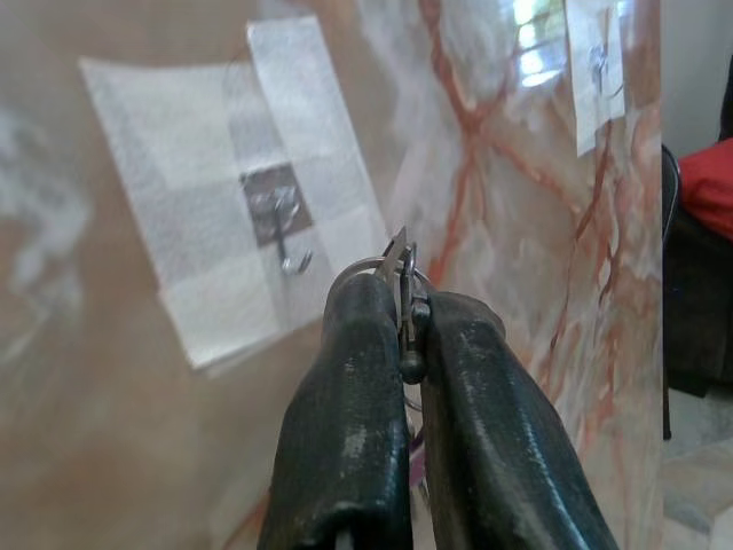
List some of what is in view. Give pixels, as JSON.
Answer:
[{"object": "key ring", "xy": [395, 267]}]

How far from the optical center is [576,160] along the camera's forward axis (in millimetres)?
316

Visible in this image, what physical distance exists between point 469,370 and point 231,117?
0.111 m

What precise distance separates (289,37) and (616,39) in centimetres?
29.9

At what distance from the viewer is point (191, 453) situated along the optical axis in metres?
0.142

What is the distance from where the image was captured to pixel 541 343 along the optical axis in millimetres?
307

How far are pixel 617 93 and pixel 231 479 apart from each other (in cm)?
37.5

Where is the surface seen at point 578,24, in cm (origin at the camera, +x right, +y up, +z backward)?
(13.4, 16.1, -29.4)

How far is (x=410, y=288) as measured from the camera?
0.100m

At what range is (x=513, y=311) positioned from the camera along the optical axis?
10.82 inches

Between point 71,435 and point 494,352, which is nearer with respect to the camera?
point 494,352

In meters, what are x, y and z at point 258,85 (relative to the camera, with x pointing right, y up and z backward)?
(-0.035, 0.059, -0.143)

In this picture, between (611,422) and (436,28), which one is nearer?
(436,28)

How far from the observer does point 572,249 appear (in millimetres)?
326

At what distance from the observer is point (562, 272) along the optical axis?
12.57 inches

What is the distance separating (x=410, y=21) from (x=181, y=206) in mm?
122

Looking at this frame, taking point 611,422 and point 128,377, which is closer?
point 128,377

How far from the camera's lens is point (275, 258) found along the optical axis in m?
0.155
